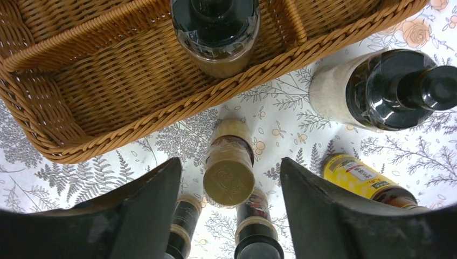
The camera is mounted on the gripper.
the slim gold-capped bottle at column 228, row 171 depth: 12.7 centimeters.
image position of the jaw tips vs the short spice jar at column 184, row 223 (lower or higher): Higher.
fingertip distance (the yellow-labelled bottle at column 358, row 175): 13.6 centimeters.
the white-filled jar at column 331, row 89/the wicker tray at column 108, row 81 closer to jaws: The white-filled jar.
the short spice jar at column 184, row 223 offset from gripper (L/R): Left: 4.6 centimeters.
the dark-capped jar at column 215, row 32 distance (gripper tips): 8.1 centimeters.
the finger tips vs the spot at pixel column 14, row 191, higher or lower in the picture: Higher.
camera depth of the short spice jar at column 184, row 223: 23.2 centimeters.
